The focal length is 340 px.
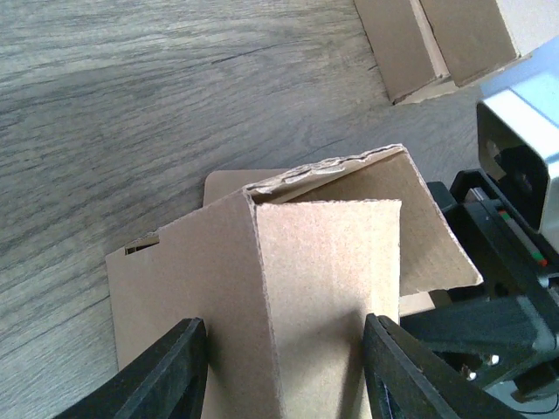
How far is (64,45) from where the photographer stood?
22.3 cm

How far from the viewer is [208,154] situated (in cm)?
26.5

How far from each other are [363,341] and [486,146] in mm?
93

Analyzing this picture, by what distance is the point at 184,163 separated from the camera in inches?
9.99

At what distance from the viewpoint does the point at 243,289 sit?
0.08m

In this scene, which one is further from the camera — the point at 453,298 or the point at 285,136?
the point at 285,136

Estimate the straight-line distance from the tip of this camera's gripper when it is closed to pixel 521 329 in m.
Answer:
0.09

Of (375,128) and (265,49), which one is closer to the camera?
(265,49)

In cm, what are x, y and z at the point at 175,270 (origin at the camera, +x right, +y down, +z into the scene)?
(-3.4, 1.8, 10.9)

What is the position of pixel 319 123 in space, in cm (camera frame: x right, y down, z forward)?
(3.5, -8.6, 33.3)

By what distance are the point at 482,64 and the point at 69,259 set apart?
0.39 meters

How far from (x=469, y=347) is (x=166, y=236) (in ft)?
0.38

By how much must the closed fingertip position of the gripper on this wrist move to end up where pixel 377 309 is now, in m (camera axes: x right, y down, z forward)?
(0.027, -0.006, 0.005)

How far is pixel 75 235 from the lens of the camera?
20.9 centimetres

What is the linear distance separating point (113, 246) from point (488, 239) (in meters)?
0.21

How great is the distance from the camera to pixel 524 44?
317mm

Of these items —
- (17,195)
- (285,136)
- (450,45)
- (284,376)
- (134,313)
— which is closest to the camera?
(284,376)

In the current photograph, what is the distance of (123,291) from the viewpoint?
0.18 metres

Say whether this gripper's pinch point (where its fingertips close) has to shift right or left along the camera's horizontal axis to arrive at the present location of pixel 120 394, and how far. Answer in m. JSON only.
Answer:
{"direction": "left", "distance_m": 0.027}

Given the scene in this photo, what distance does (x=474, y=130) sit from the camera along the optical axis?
49.4 cm

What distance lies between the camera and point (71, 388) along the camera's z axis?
0.20m

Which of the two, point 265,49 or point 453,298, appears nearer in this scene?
point 453,298

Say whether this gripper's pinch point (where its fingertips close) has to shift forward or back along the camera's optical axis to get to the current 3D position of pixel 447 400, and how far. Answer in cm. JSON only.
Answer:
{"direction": "back", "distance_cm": 4.2}

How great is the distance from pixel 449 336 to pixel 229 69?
0.26 m

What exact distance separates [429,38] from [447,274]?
12.33 inches

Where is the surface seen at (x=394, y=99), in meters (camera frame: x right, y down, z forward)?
(0.129, -0.130, 0.395)

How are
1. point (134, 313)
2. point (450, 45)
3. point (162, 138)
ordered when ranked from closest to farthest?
1. point (134, 313)
2. point (162, 138)
3. point (450, 45)
